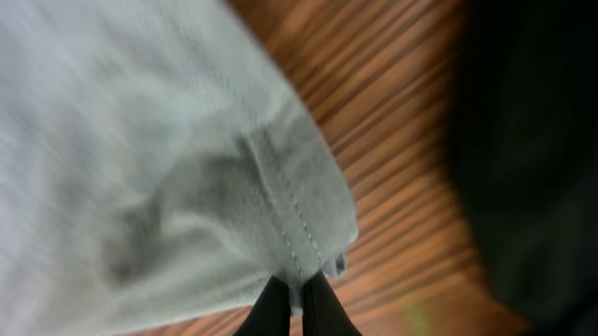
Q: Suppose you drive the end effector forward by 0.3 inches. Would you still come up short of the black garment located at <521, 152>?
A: yes
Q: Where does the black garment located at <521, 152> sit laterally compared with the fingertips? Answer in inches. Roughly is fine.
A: right 3 inches
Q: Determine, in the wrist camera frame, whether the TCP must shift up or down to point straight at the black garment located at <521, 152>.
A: up
